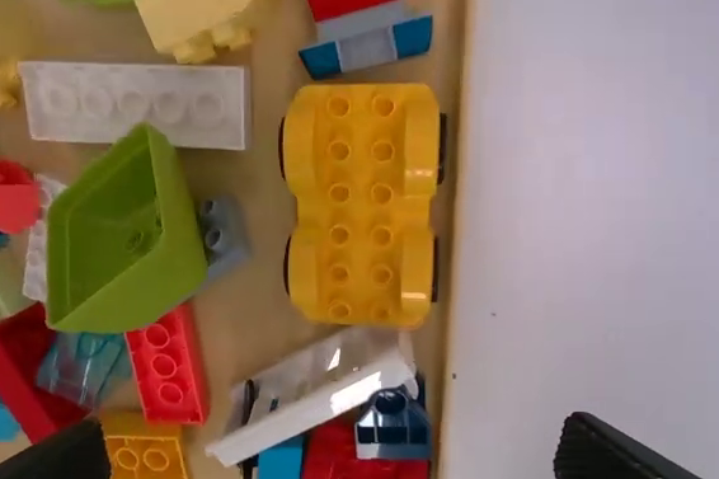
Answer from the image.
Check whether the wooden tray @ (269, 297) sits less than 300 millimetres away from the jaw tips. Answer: yes
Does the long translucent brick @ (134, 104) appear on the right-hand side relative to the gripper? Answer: no
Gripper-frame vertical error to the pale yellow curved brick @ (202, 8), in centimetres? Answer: Move 7.7 centimetres up.
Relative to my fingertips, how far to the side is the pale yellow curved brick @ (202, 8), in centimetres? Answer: From here, 4.4 centimetres left.
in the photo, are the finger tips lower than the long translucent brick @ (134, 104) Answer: Yes.
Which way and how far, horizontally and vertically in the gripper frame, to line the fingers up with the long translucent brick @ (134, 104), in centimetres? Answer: Move the gripper 8.1 centimetres left and 4.2 centimetres up.
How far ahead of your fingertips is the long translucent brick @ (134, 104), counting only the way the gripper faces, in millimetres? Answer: About 139 millimetres along the axis.
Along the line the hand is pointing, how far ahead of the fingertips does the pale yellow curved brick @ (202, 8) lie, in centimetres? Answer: Approx. 12.0 centimetres.
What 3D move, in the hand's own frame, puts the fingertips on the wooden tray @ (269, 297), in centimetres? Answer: Measured from the fingertips in the gripper's own frame, the wooden tray @ (269, 297) lies 2.9 centimetres left, 4.5 centimetres down and 13.3 centimetres forward.
